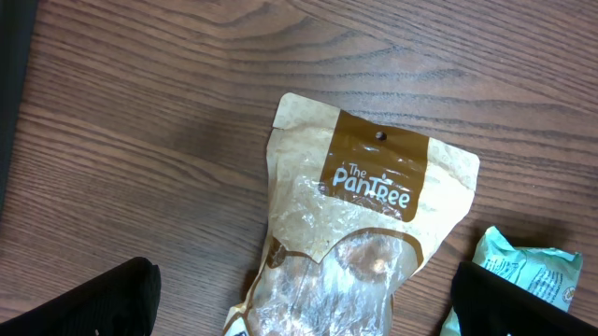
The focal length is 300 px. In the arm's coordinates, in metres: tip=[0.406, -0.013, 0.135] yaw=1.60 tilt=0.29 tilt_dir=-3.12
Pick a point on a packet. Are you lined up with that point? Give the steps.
Packet: pixel (543, 270)
Where the gripper would land: (298, 190)
Error right in the picture ≈ 0.177 m
Error up in the picture ≈ -0.057 m
Picture right, in the arm's axes = (cos(yaw), sin(yaw)) = (cos(1.60), sin(1.60)) = (-0.029, 1.000)
Picture up, in the arm's axes = (-sin(yaw), cos(yaw)) = (-1.000, -0.029)
Move = error right × picture right + error up × picture up = 0.177 × (-0.029, 1.000) + (-0.057) × (-1.000, -0.029) = (0.052, 0.179) m
Target = tip + move = (0.406, -0.013) + (0.052, 0.179) = (0.458, 0.166) m
Distance to move = √(0.052² + 0.179²) = 0.186 m
Lined up (within 0.02 m)? 0.186 ≥ 0.02, so no
